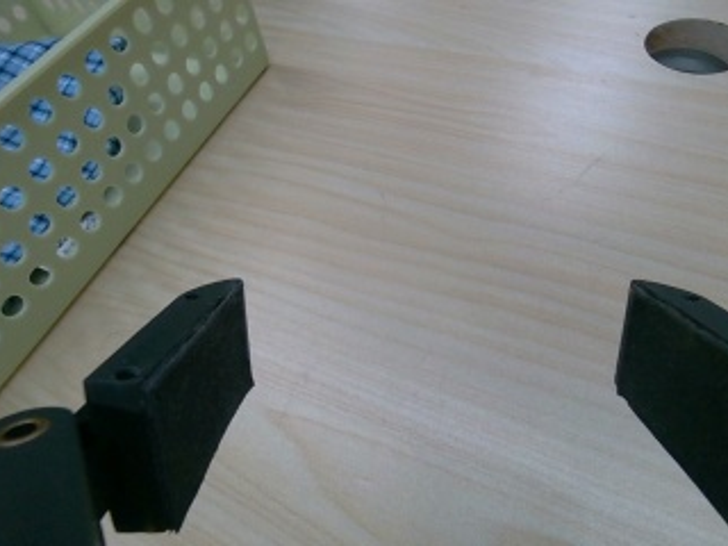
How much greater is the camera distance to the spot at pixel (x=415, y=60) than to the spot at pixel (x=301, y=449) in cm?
11.1 cm
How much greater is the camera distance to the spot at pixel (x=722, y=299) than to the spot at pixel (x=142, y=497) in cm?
10.5 cm
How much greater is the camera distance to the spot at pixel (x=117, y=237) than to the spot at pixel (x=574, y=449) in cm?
7.9 cm
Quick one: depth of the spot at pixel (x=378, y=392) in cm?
17.7 cm
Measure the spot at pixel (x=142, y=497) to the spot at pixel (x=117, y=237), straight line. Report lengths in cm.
19.1 cm
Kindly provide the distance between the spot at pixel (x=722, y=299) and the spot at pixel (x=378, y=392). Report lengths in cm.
13.0 cm
